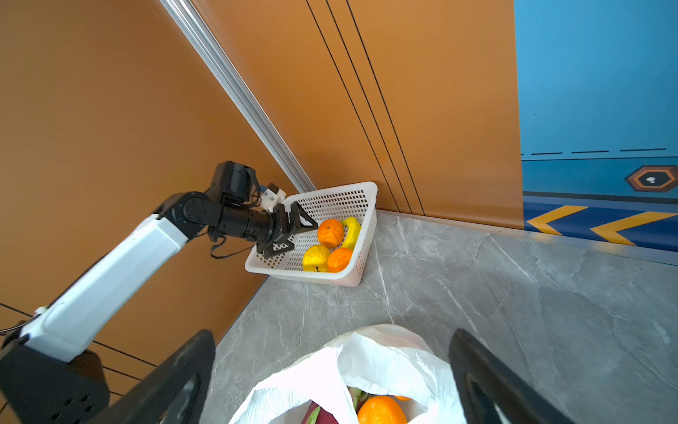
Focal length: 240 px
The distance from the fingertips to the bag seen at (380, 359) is 18 cm.
